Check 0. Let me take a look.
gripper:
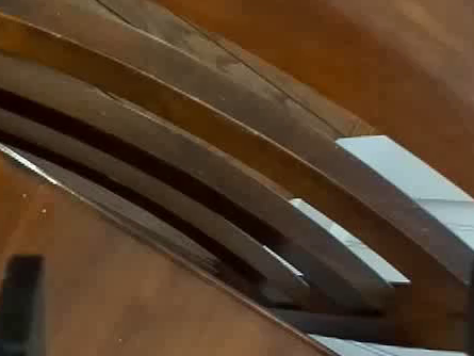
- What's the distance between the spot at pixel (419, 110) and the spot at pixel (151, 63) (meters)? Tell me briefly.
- 0.133 m
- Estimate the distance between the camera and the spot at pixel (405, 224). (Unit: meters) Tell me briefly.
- 0.479 m.
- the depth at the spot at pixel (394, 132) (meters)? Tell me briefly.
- 0.396 m from the camera.
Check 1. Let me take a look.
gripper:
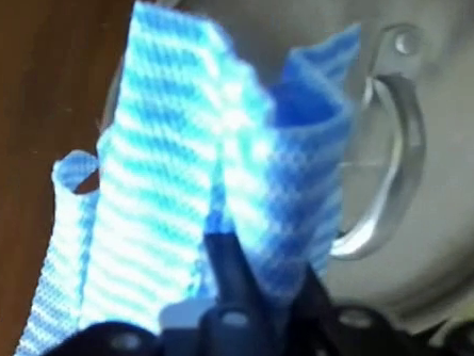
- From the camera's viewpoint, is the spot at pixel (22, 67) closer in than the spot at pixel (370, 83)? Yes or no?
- no
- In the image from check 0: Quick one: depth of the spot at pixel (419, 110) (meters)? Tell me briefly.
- Close to 0.375 m.
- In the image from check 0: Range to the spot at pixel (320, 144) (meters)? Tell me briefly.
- Roughly 0.450 m from the viewpoint.
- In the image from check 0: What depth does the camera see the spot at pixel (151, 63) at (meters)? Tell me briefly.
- Close to 0.404 m.
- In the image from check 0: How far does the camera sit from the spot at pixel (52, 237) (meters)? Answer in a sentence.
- Its depth is about 0.426 m.
